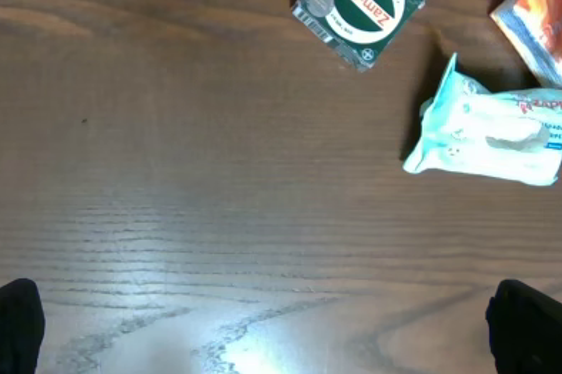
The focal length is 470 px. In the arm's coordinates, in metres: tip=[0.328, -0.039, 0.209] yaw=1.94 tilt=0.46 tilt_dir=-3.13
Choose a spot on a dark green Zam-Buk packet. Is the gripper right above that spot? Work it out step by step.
Dark green Zam-Buk packet: at (361, 0)
Where the gripper would land: (202, 185)
Gap right in the picture ≈ 0.099 m
Gap up in the picture ≈ 0.122 m
Picture right, in the arm's axes = (cos(yaw), sin(yaw)) = (cos(1.94), sin(1.94)) = (-0.361, 0.933)
Picture up, in the arm's axes = (-sin(yaw), cos(yaw)) = (-0.933, -0.361)
Move = gap right × picture right + gap up × picture up = 0.099 × (-0.361, 0.933) + 0.122 × (-0.933, -0.361) = (-0.150, 0.048) m
New position = tip + move = (0.328, -0.039) + (-0.150, 0.048) = (0.178, 0.009) m
Distance to move = √((-0.150)² + 0.048²) = 0.157 m
Lined up (within 0.02 m)? 0.157 ≥ 0.02, so no
